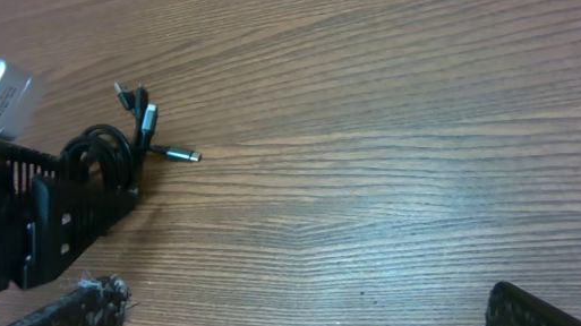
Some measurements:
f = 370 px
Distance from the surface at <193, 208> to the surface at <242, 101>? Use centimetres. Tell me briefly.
~10.5 cm

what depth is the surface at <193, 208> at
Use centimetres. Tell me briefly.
Estimated at 31.7 cm.

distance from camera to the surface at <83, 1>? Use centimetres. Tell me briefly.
Approximately 46.9 cm.

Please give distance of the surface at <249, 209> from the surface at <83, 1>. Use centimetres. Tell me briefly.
Roughly 36.8 cm in a straight line.

